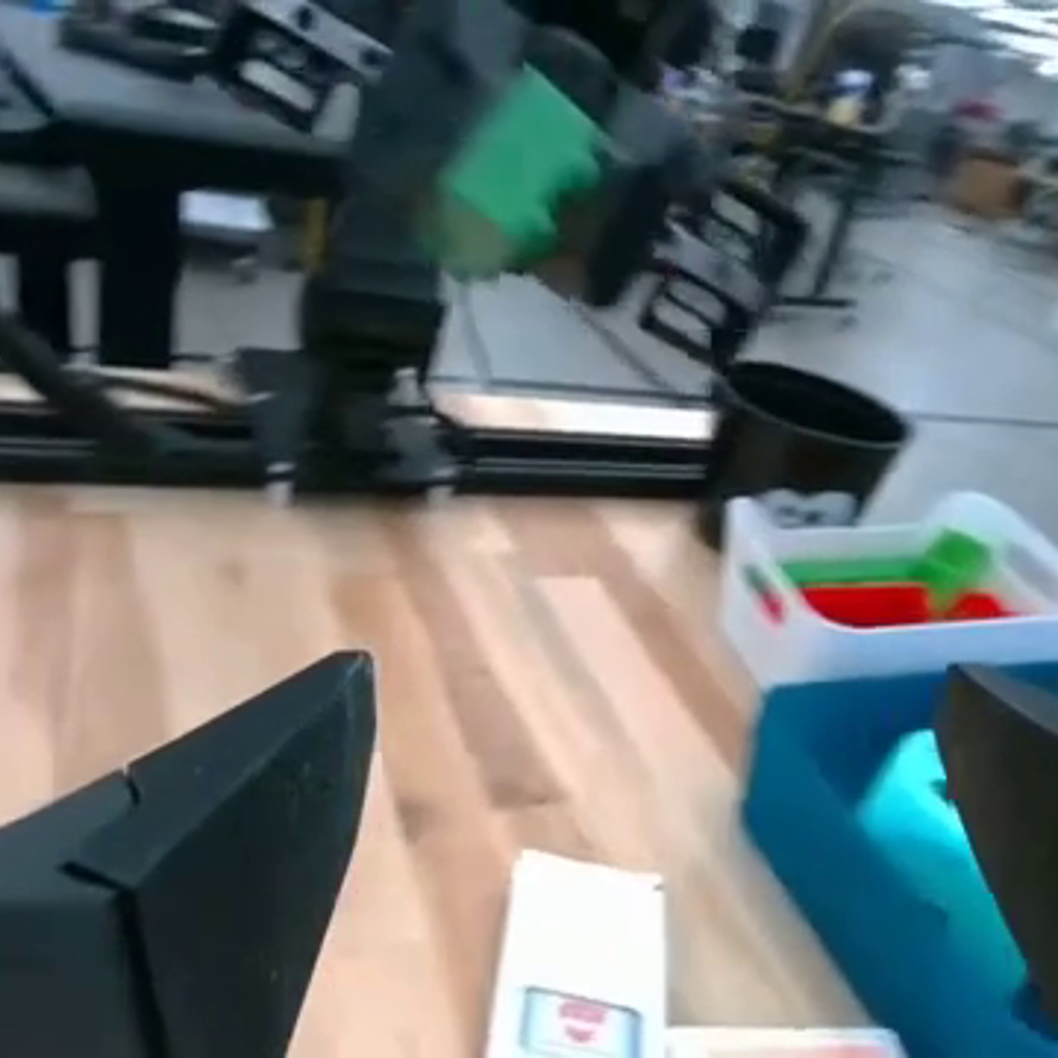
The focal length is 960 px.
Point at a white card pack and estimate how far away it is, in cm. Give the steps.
Location: (580, 988)
Endpoints: (501, 952), (665, 974)
Apparent size = √((665 - 501)² + (974 - 952)²) = 165 px
Physical size ≈ 6.1 cm
Depth = focal length · physical size / apparent size = 960 · 6.1 / 165 = 35.5 cm
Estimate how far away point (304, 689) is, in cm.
9.4
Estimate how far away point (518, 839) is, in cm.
41.8
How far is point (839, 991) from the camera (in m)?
0.389
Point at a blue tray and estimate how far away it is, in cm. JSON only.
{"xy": [836, 724], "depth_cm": 47.4}
